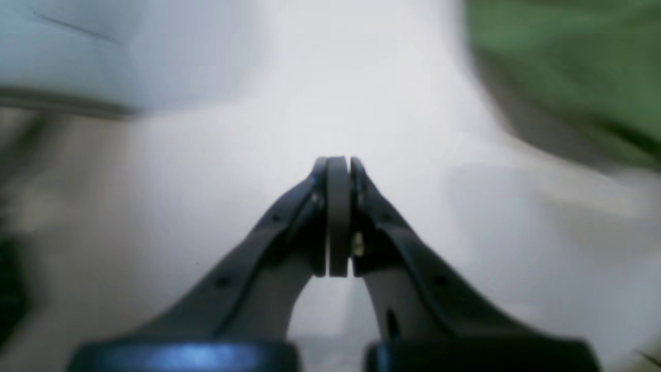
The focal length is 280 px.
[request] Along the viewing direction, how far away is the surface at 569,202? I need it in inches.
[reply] Estimated at 5.8 inches.
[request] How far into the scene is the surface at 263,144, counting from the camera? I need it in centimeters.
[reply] I'd estimate 23.7 centimeters.
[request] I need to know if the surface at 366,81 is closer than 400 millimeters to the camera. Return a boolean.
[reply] true
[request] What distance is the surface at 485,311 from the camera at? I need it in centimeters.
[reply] 5.6 centimeters, roughly.
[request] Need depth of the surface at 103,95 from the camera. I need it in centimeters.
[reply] Maybe 28.3 centimeters.
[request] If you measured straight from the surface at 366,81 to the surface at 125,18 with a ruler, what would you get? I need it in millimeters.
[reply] 315 millimeters
